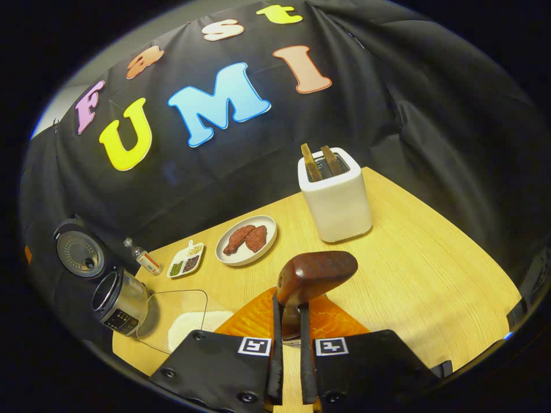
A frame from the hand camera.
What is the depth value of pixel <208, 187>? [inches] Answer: 28.7 in
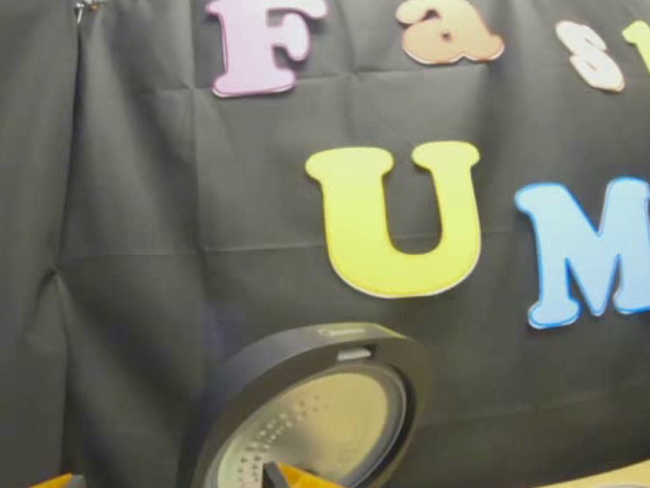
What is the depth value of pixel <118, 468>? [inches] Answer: 31.6 in
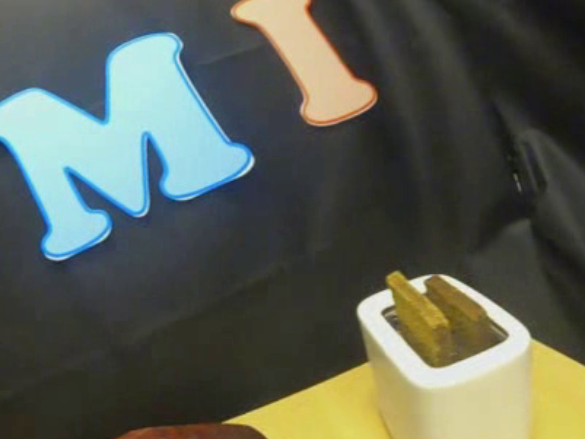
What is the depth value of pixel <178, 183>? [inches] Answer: 27.6 in
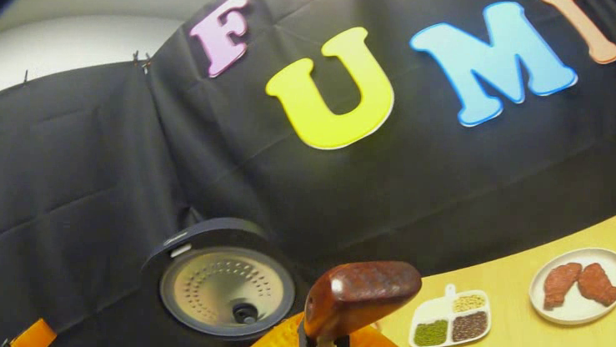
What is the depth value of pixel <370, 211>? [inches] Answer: 28.2 in
